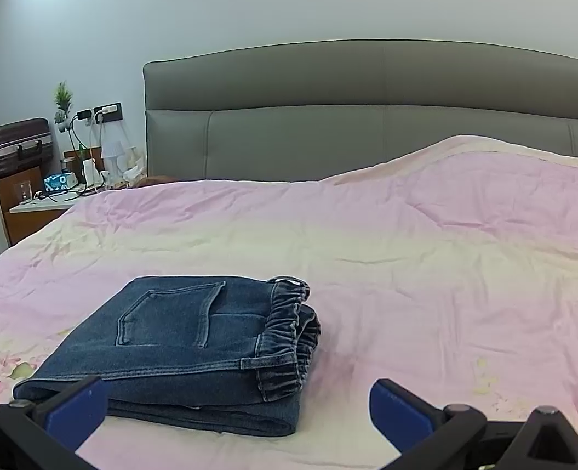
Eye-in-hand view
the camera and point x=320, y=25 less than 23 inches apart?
no
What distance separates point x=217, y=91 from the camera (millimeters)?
around 1359 millimeters
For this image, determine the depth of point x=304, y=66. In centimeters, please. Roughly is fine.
around 125 centimeters
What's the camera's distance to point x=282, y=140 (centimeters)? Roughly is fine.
around 128 centimeters
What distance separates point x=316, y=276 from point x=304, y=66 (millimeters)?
around 887 millimeters
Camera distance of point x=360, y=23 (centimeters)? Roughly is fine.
around 127 centimeters
